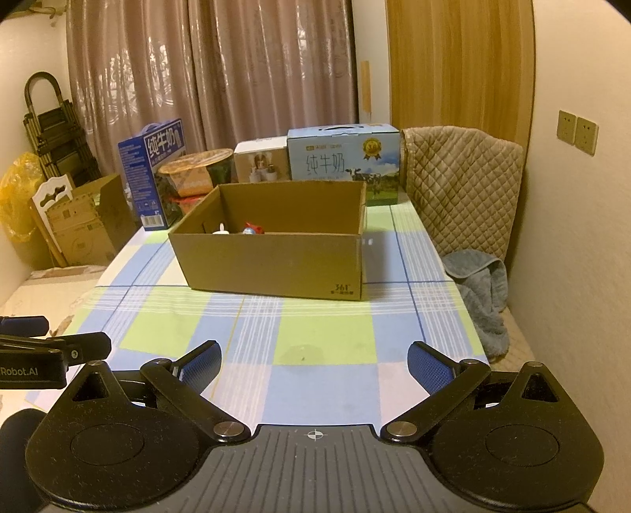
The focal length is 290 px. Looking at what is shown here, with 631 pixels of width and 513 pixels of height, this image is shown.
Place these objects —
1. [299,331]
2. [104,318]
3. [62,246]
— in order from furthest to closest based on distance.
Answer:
[62,246] > [104,318] > [299,331]

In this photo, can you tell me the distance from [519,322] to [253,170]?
39.95 inches

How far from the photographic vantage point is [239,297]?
52.4 centimetres

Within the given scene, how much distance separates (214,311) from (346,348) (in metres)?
0.240

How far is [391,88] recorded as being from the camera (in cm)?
68.4

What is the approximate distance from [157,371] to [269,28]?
170.8cm

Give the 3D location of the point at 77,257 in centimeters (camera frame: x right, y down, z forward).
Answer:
(-123.8, -8.3, 116.6)

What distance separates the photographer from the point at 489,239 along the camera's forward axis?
855mm

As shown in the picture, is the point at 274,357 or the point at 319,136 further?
the point at 319,136

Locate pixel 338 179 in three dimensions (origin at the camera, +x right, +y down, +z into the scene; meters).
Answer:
(0.057, -0.231, 0.700)

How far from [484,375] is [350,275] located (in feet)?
1.248

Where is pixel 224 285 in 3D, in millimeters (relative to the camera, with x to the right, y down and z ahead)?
(-164, 21, 520)

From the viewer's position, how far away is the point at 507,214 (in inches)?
31.62

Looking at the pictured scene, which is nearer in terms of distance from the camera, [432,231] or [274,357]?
[274,357]

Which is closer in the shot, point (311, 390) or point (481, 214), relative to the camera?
point (311, 390)

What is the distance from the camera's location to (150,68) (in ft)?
4.002

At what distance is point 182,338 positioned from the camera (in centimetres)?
44.8

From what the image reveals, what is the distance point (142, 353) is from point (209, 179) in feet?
1.429

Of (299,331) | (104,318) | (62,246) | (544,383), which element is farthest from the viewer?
(62,246)

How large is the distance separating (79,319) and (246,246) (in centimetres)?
43.4

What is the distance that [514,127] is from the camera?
70.4cm

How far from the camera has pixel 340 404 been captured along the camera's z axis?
342 millimetres

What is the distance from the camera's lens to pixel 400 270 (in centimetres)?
54.5
